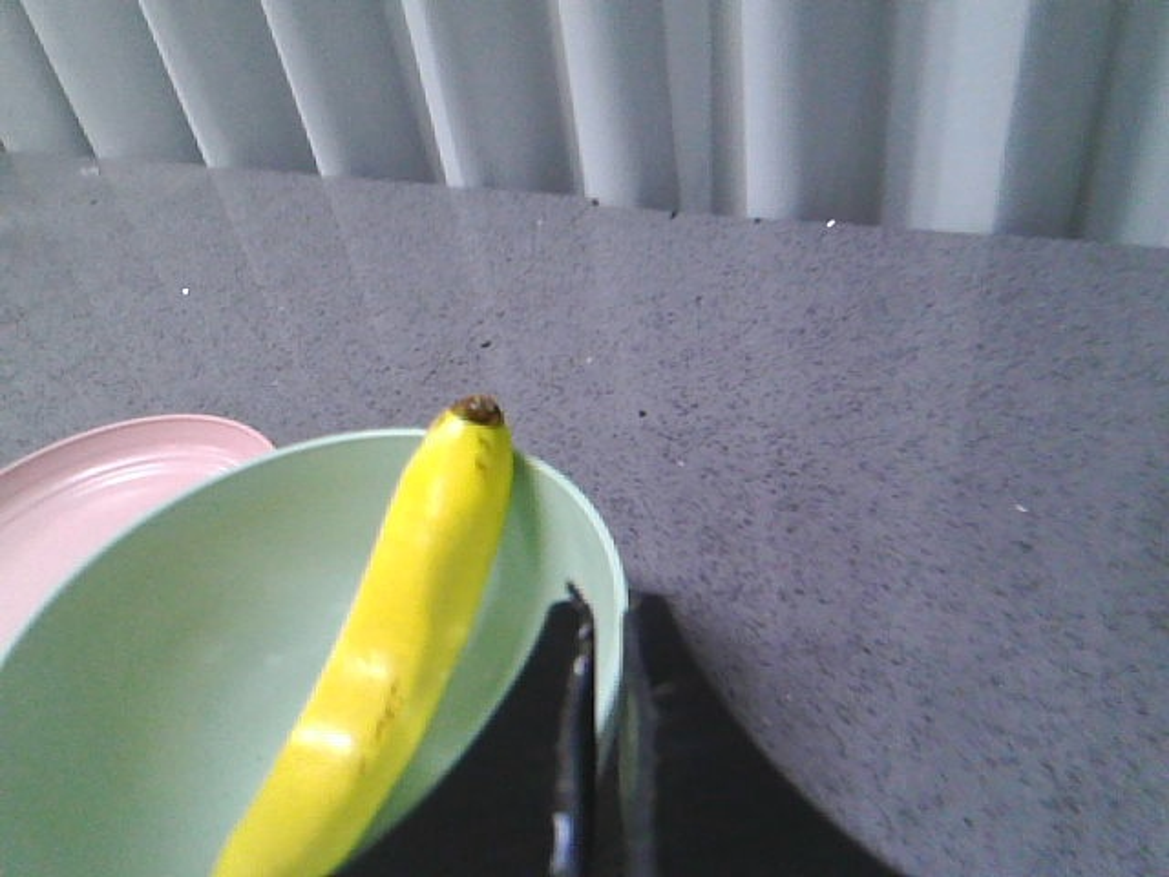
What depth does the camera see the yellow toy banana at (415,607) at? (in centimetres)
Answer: 29.4 cm
